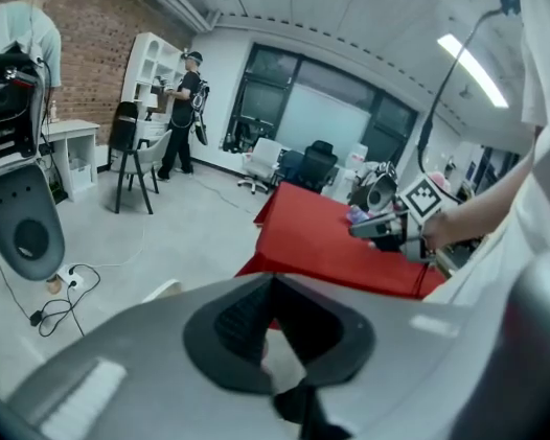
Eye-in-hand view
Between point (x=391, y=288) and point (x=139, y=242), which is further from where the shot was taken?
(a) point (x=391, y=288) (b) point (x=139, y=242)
(b) point (x=139, y=242)
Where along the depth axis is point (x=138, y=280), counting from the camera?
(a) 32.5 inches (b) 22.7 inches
(a) 32.5 inches
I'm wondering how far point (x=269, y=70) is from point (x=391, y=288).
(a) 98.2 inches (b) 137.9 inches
(b) 137.9 inches
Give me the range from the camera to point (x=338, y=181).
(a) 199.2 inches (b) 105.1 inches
(b) 105.1 inches
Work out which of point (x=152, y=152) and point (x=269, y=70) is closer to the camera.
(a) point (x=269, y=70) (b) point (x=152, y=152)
(b) point (x=152, y=152)
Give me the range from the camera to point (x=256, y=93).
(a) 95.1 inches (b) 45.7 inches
(a) 95.1 inches
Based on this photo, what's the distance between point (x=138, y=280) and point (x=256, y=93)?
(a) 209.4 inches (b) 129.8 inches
(b) 129.8 inches
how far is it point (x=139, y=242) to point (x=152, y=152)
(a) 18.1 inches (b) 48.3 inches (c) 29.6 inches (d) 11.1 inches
(c) 29.6 inches
